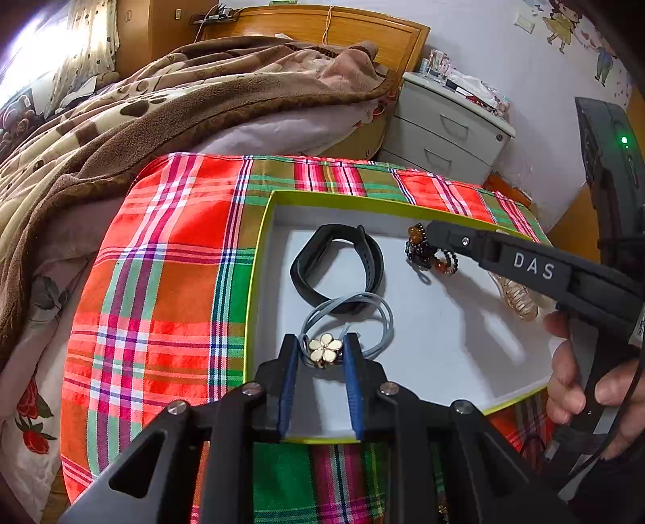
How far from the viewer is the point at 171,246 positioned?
0.501 ft

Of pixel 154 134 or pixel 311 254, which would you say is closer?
pixel 311 254

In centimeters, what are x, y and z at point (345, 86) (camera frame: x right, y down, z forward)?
(6.7, -48.6, 49.3)

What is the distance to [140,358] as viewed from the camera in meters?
0.11

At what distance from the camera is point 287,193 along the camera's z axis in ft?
0.54

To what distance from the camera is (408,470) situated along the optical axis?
44 mm

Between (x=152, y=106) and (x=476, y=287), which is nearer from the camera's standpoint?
(x=476, y=287)

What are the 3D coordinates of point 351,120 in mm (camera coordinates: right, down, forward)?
(79, -378, 510)

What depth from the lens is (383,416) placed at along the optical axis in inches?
2.72

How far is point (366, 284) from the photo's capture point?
0.505ft

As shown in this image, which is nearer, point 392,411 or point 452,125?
point 392,411

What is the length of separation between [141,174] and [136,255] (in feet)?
0.40

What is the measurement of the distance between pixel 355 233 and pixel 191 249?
115mm

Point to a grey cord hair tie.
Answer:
(325, 348)

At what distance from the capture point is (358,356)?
10.2cm

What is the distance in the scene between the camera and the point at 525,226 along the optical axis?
0.879 ft

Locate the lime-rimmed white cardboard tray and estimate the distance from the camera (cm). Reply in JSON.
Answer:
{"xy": [264, 225], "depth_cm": 14.5}

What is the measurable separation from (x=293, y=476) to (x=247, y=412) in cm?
6.6

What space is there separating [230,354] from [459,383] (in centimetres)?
14.5
